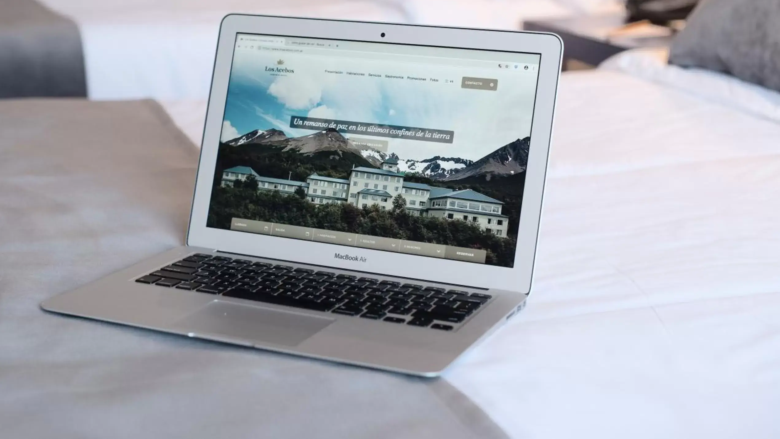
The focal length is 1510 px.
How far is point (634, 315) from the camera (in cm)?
118.8
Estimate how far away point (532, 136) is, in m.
1.23
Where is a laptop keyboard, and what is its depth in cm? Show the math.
Position in the image: (318, 289)
Endpoints: (138, 278), (487, 300)
Size in pixels = √((487 - 138)² + (300 - 278)²) = 350 px
Real size ≈ 27.7 cm
Depth = focal length × real size / size in pixels = 1510 × 27.7 / 350 = 119.5 cm
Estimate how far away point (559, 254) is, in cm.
128.4
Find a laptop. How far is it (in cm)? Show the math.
Position in the image: (356, 196)
Endpoints: (50, 310), (556, 88)
Size in pixels = √((556 - 50)² + (310 - 88)²) = 553 px
Real size ≈ 45.4 cm
Depth = focal length × real size / size in pixels = 1510 × 45.4 / 553 = 124.0 cm
